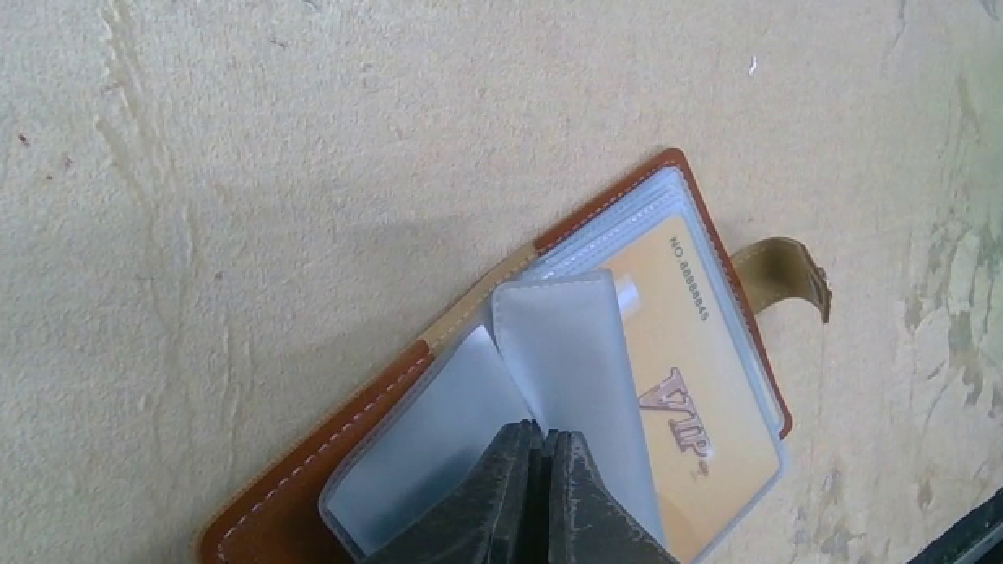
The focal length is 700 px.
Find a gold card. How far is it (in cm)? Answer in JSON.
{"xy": [712, 452], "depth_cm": 19.5}
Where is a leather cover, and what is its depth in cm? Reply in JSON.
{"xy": [269, 533], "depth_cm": 13.9}
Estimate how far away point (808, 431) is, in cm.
25.3
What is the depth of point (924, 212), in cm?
30.2
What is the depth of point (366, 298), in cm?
15.2
